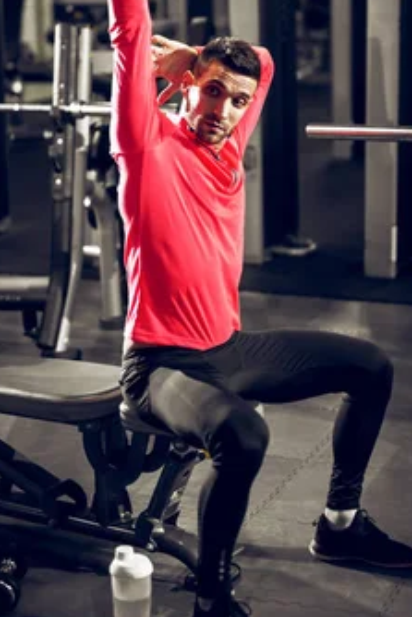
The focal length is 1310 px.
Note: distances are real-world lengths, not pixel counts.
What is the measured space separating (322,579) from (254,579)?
143 millimetres

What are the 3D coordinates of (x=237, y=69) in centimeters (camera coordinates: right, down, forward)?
(6, -45, 245)

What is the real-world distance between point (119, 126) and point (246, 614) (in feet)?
3.10

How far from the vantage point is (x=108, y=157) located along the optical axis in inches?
187

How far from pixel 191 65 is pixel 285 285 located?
274 cm

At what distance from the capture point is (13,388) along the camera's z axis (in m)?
2.79

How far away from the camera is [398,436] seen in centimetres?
365

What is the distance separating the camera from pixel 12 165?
8.27 metres

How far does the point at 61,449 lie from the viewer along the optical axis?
353 centimetres

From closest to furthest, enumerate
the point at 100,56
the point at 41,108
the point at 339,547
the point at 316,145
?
1. the point at 339,547
2. the point at 41,108
3. the point at 100,56
4. the point at 316,145

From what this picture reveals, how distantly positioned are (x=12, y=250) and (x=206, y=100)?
352cm

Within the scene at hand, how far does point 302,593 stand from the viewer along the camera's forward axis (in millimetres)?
2720

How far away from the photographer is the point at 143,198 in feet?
7.94

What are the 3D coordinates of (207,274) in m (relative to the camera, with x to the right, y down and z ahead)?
(0.00, -0.06, 2.48)

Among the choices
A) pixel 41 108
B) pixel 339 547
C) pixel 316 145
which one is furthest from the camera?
pixel 316 145

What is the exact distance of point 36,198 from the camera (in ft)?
23.5

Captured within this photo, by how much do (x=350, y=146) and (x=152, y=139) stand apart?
6.08m

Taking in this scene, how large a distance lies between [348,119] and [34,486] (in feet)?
17.2

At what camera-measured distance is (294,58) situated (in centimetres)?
592

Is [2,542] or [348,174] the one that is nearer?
[2,542]

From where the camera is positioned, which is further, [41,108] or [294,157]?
[294,157]

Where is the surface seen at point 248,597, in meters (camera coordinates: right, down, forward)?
(0.09, 0.59, 2.70)
